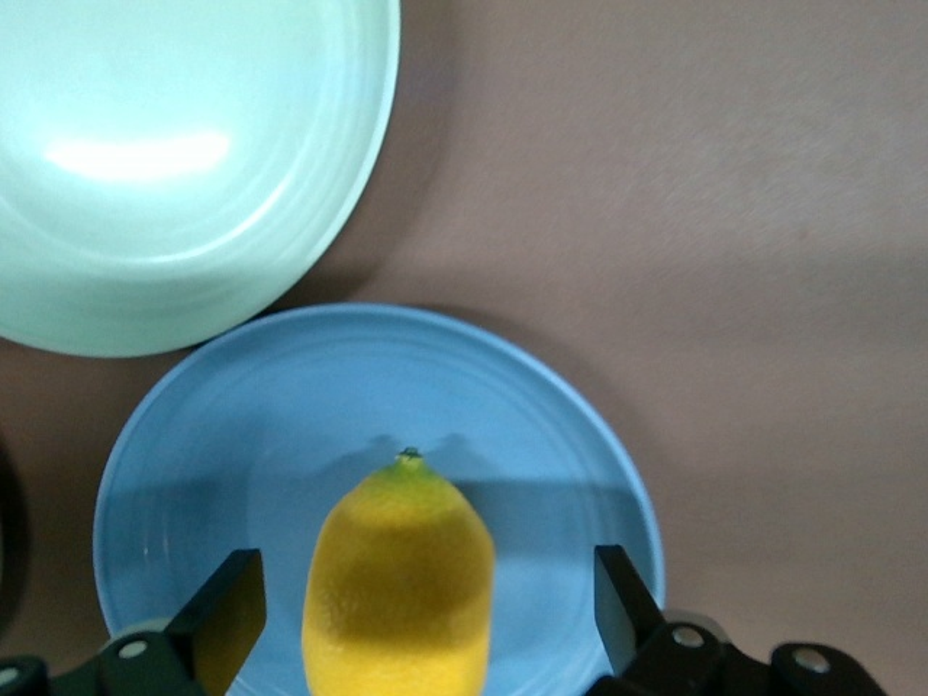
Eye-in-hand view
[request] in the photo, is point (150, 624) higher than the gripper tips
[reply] No.
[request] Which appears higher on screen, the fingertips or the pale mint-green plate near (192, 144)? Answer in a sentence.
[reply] The pale mint-green plate near (192, 144) is higher in the frame.
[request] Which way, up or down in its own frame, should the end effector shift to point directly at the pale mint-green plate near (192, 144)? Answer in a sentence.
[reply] For pointing at the pale mint-green plate near (192, 144), the required vertical shift in the gripper frame is up.
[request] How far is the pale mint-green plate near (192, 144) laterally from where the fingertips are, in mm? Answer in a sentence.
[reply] In the left-right direction, the pale mint-green plate near (192, 144) is displaced from the claw by 80 mm left.
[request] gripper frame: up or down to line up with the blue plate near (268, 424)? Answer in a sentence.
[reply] For pointing at the blue plate near (268, 424), the required vertical shift in the gripper's own frame is up.
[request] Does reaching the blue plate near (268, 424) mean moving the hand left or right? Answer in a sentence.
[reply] The lateral correction needed for the blue plate near (268, 424) is to the left.
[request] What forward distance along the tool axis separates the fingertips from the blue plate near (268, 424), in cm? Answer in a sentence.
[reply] Along the tool axis, the blue plate near (268, 424) sits beyond the tool tip by 4.1 cm.
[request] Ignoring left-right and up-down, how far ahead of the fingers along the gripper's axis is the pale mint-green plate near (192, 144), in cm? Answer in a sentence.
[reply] The fingertips would come level with the pale mint-green plate near (192, 144) after a forward move of 3.7 cm.
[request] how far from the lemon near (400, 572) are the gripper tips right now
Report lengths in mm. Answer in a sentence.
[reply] The lemon near (400, 572) sits 11 mm from the gripper's fingertips.
